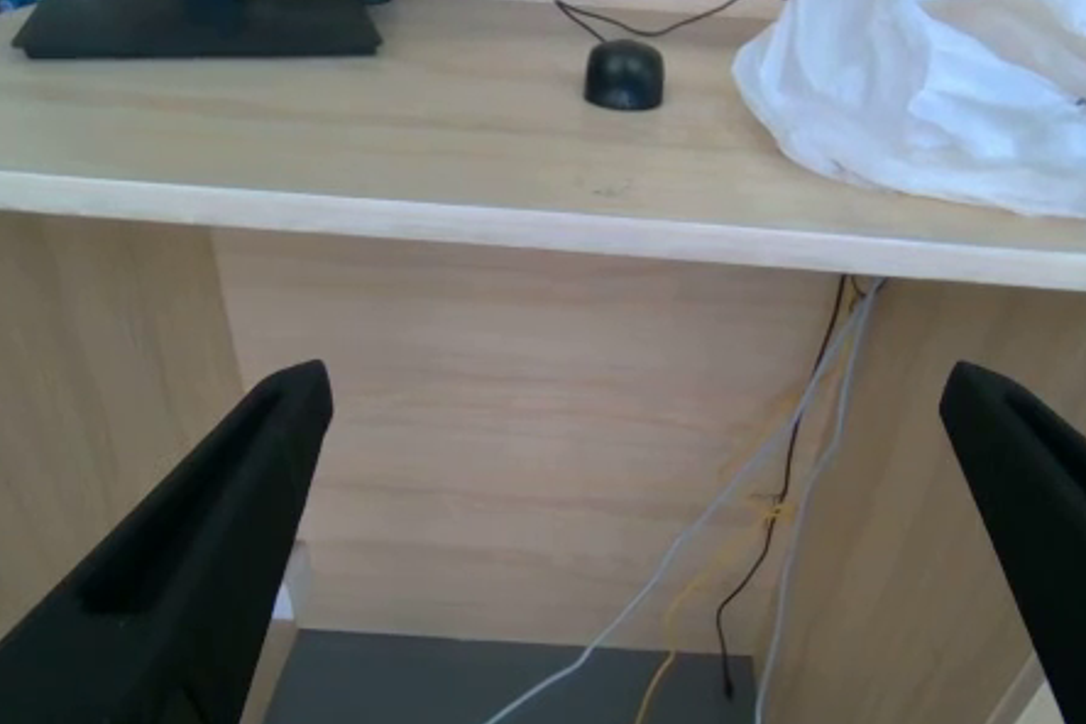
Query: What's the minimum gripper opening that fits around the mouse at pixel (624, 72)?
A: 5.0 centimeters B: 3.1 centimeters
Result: A
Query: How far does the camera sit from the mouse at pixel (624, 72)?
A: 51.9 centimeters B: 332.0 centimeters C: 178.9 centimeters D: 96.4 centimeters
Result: A
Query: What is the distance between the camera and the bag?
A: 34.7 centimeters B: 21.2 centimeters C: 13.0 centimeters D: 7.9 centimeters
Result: A
